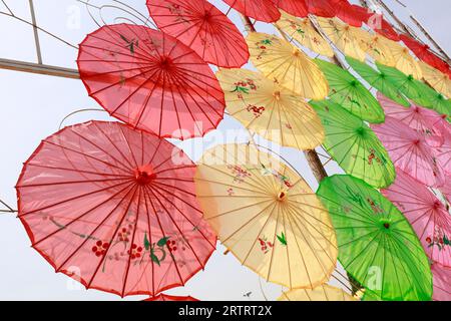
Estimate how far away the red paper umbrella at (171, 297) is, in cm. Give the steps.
Edge pixels: (143, 300), (199, 300)
True size ≈ 32.7 cm
Size in pixels = 199 − 143 = 56 px
Focal length ≈ 340 px
Depth = focal length × true size ÷ size in pixels = 340 × 32.7 ÷ 56 = 198.5 cm
